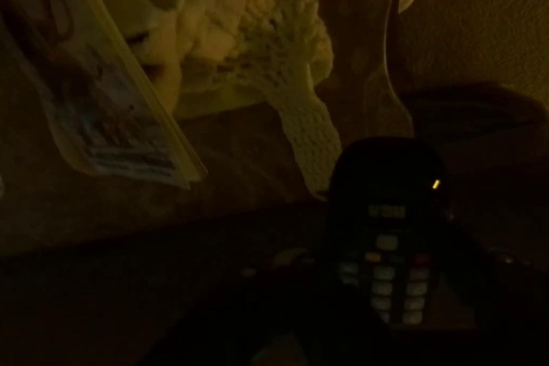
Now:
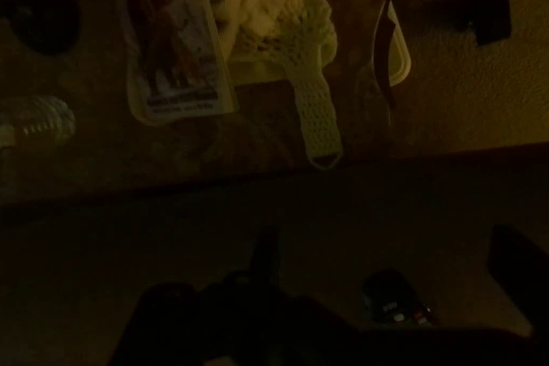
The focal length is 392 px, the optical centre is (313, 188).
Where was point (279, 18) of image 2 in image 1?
[241, 28]
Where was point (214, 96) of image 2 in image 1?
[170, 165]
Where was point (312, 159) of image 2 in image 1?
[314, 192]
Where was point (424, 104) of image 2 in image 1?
[432, 21]
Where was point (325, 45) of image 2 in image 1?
[315, 62]
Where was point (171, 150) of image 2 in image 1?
[134, 195]
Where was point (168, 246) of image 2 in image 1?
[159, 330]
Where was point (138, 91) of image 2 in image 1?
[67, 140]
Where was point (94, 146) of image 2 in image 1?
[37, 199]
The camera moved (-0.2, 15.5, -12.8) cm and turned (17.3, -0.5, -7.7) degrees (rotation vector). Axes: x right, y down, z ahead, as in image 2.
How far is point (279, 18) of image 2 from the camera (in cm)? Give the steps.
Same point in image 1: (241, 28)
Lens distortion: small
With the camera's turn undone = (241, 28) rotated by (-17.3, 0.5, 7.7) degrees = (263, 147)
Shift in y = 147 - 18 = 129 px
Pixels from centre = 147 - 188 = -41 px
Depth = (focal length * move down - pixels from centre * move ahead) / shift = (392 * 15.5 - (-41) * (-12.8)) / 129 = (6076 - 524.8) / 129 = 5551.2 / 129 = 43.0 cm
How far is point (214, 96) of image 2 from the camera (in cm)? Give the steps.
Same point in image 1: (170, 165)
Lens distortion: small
With the camera's turn undone = (170, 165) rotated by (-17.3, 0.5, 7.7) degrees = (167, 265)
Shift in y = 265 - 96 = 169 px
Pixels from centre = 265 - 188 = 77 px
Depth = (focal length * move down - pixels from centre * move ahead) / shift = (392 * 15.5 - 77 * (-12.8)) / 169 = (6076 - (-985.6)) / 169 = 7061.6 / 169 = 41.8 cm
